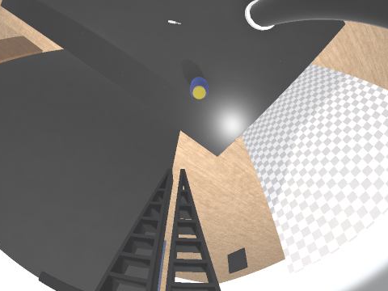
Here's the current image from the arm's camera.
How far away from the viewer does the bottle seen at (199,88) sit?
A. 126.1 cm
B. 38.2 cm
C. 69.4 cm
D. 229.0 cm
B. 38.2 cm
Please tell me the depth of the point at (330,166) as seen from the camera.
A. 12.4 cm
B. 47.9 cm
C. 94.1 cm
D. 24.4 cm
B. 47.9 cm
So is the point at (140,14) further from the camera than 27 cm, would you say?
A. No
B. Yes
B. Yes
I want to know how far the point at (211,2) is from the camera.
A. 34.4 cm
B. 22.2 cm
A. 34.4 cm
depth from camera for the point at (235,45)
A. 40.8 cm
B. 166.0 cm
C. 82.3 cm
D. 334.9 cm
A. 40.8 cm
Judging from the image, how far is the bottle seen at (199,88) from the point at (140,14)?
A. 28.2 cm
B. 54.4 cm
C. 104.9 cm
A. 28.2 cm
